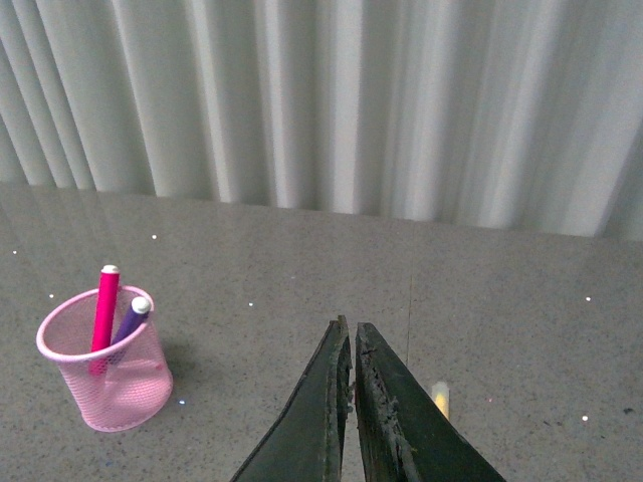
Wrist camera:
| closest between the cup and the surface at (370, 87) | cup |
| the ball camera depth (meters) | no ball in view |
